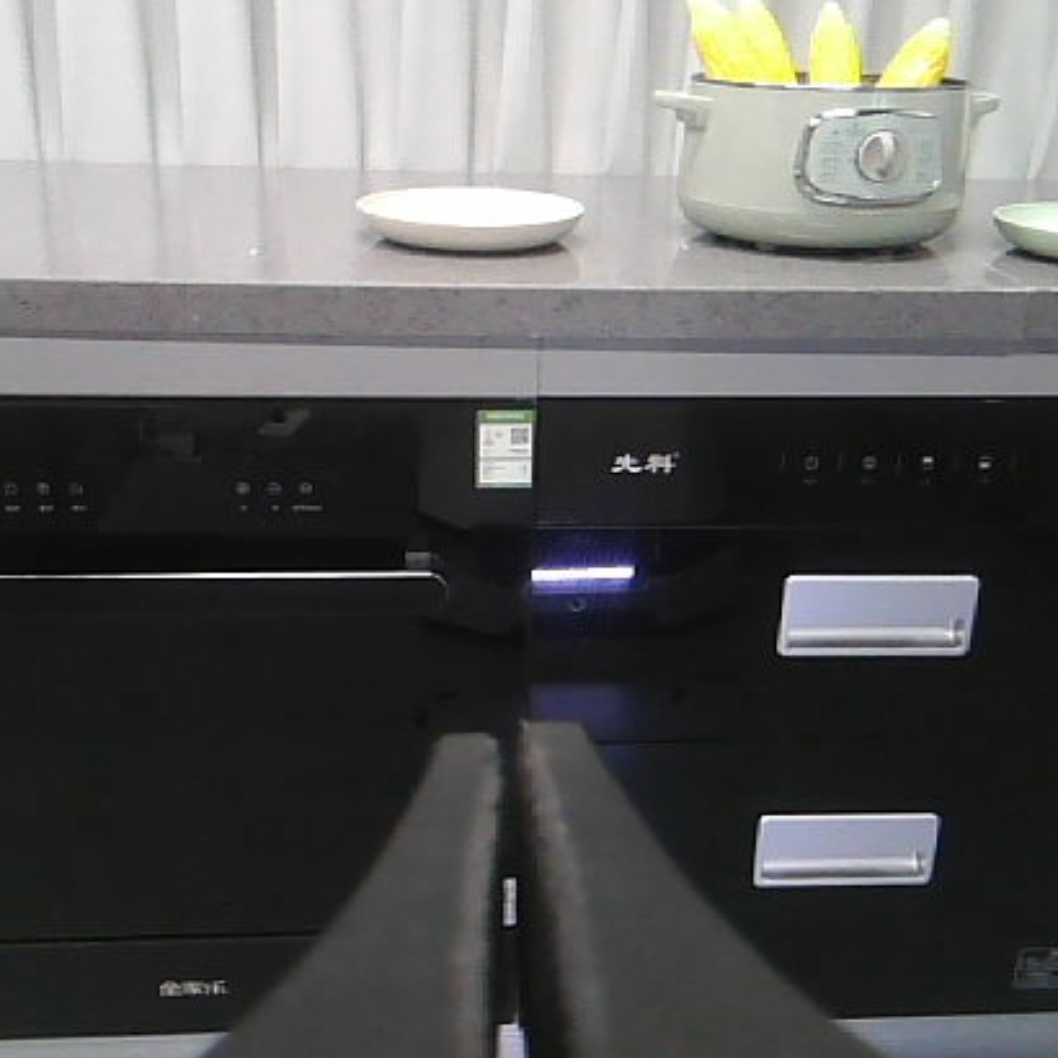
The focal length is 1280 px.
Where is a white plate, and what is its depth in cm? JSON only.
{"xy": [442, 218], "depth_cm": 110.2}
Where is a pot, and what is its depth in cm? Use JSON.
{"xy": [785, 166], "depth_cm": 102.9}
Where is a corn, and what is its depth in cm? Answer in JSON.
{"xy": [919, 63], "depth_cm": 111.5}
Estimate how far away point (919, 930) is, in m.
1.210
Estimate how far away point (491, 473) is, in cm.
101.5
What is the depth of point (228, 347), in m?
0.955
